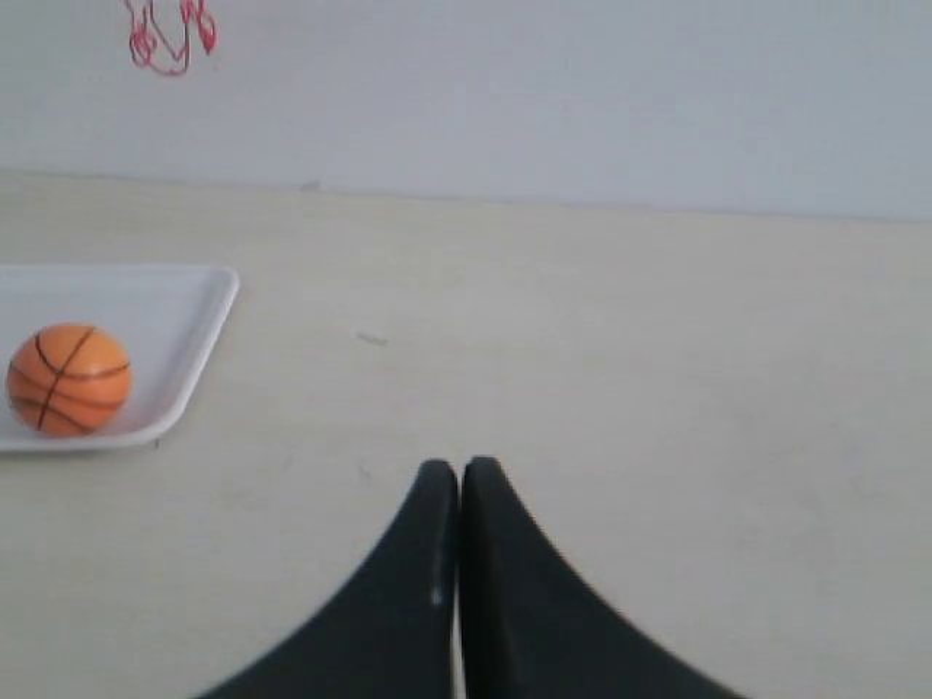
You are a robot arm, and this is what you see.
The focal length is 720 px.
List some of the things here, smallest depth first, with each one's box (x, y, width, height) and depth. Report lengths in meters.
orange basketball: [6, 323, 127, 114]; 0.372 m
white plastic tray: [0, 265, 239, 188]; 0.500 m

